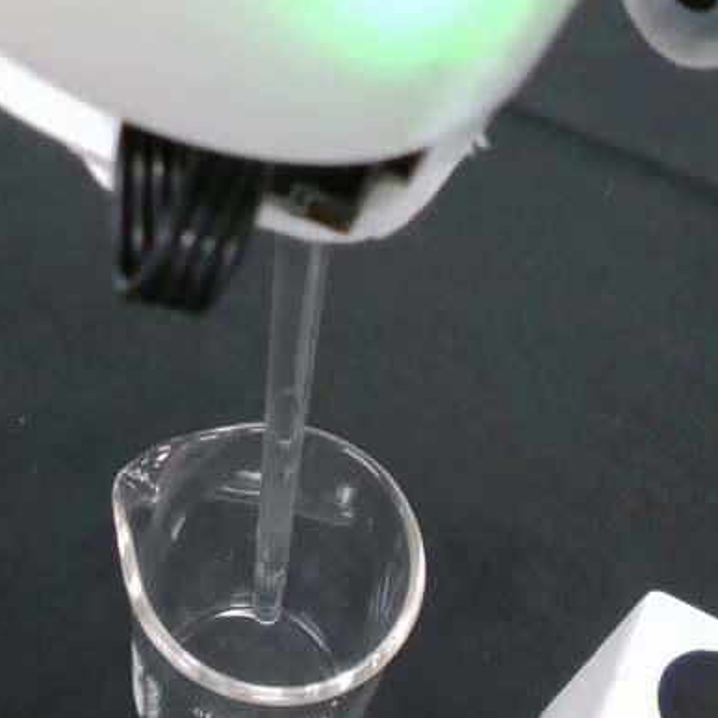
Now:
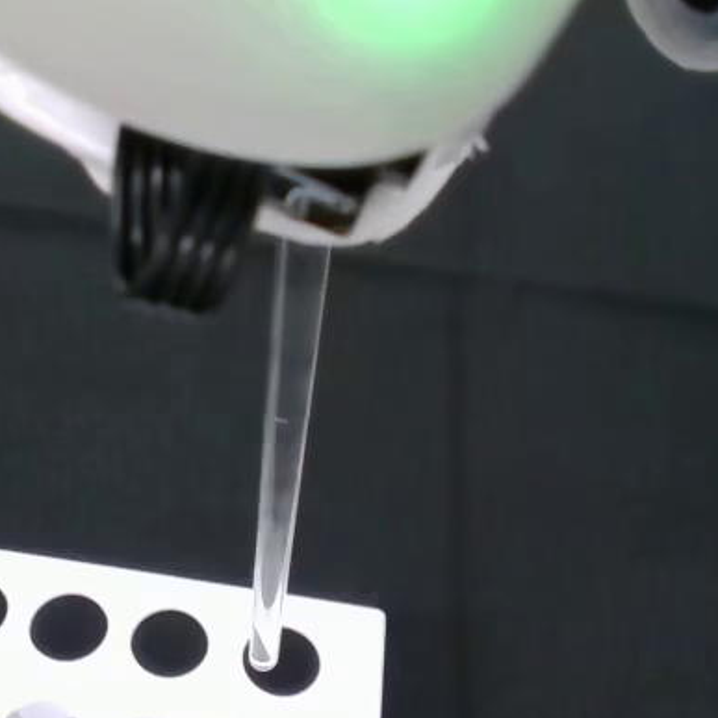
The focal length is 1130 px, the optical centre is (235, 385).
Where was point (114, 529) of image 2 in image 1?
out of view
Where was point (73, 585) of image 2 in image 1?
out of view
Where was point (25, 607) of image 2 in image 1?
out of view
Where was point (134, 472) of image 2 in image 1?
out of view
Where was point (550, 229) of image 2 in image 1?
out of view
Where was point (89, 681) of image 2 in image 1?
out of view
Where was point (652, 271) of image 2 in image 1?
out of view
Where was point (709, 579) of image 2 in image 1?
out of view
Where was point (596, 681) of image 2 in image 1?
out of view
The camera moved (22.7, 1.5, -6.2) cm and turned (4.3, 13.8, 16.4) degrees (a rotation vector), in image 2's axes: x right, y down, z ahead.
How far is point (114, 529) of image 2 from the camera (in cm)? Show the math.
Match in image 1: out of view, so can't triangulate
Estimated depth ~ 44.6 cm
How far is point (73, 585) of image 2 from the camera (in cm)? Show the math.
Match in image 1: out of view, so can't triangulate
Estimated depth ~ 33.0 cm
